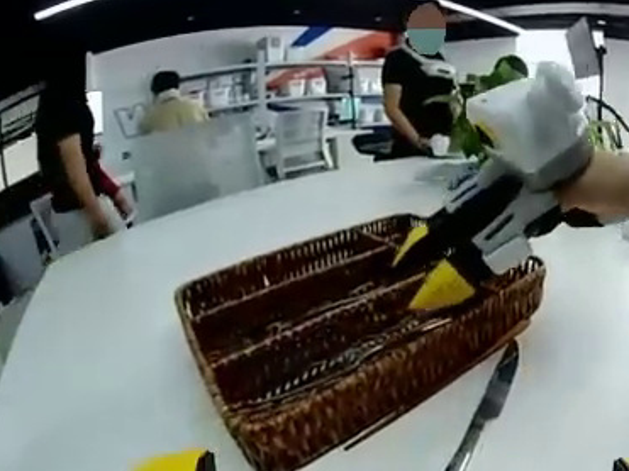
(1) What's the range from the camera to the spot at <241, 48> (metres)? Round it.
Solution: 4.4
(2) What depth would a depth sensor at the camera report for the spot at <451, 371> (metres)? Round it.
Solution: 0.3
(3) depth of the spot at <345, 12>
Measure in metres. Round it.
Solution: 4.4
